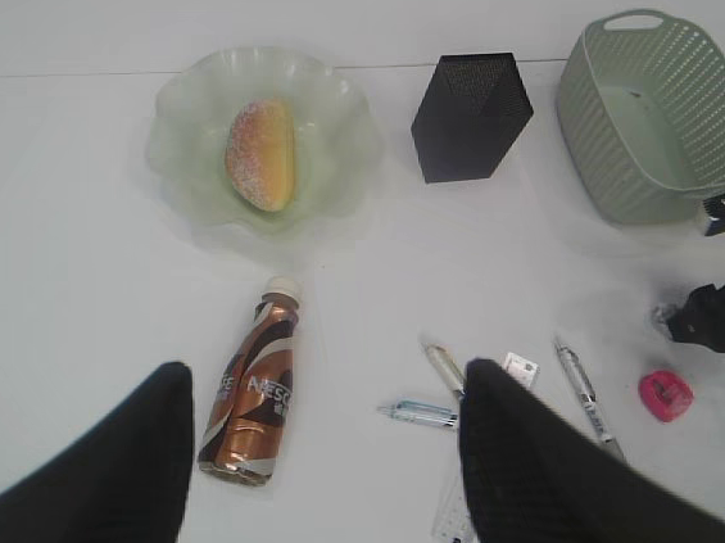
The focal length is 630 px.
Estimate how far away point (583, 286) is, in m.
0.613
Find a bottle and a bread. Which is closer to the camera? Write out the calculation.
Bottle: at (247, 420), depth: about 46.4 cm
Bread: at (261, 135), depth: about 57.5 cm
Comparison: 46.4 < 57.5
Closer to the camera: bottle
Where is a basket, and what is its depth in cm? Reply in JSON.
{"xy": [640, 100], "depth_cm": 72.5}
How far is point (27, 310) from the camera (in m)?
0.544
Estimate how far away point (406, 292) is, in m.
0.590
